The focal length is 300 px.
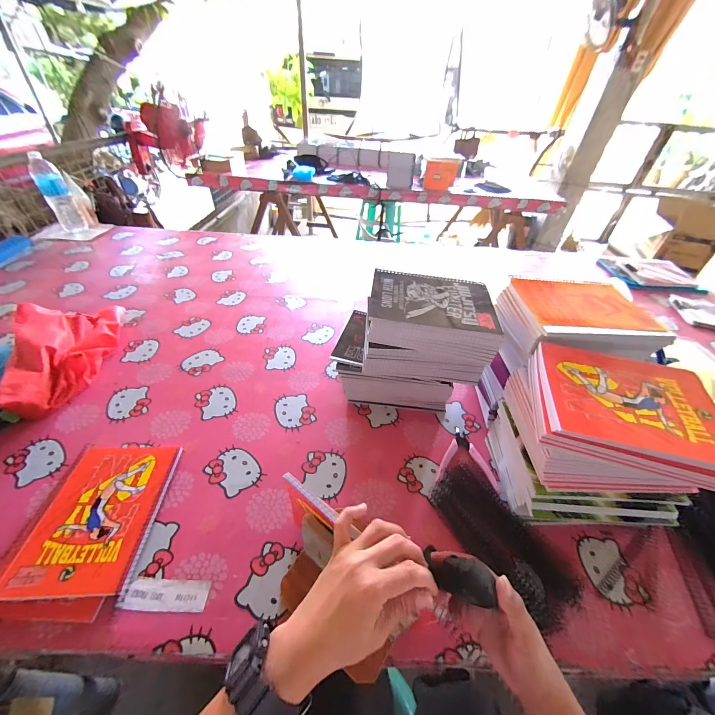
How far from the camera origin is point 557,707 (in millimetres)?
254

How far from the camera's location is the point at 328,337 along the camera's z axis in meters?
0.77

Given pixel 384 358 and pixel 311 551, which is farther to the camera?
pixel 384 358

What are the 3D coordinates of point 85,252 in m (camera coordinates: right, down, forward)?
(-0.945, -0.363, 1.050)

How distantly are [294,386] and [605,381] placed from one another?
520 mm

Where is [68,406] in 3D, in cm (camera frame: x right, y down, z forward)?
(-54.1, 9.1, 56.6)

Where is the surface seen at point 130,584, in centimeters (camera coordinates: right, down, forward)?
(-28.7, 28.6, 38.2)

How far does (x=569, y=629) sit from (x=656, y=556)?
0.605 feet

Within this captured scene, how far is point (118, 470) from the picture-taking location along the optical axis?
478 millimetres

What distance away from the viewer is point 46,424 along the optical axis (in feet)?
1.76

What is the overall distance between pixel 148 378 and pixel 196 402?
136mm

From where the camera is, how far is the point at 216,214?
2393 mm

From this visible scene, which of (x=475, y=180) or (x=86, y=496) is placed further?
(x=475, y=180)

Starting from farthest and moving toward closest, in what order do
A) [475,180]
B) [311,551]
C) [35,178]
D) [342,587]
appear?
[475,180] > [35,178] > [311,551] > [342,587]

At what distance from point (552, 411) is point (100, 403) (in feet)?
2.49

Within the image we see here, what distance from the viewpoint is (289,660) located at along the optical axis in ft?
0.76

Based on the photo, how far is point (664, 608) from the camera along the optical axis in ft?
1.29

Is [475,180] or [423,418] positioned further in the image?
[475,180]

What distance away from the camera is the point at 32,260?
99.3cm

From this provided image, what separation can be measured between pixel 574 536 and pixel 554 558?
0.05 meters

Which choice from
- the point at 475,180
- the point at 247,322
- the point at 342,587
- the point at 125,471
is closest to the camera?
the point at 342,587

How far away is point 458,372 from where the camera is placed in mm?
504

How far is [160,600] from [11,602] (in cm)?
16.9
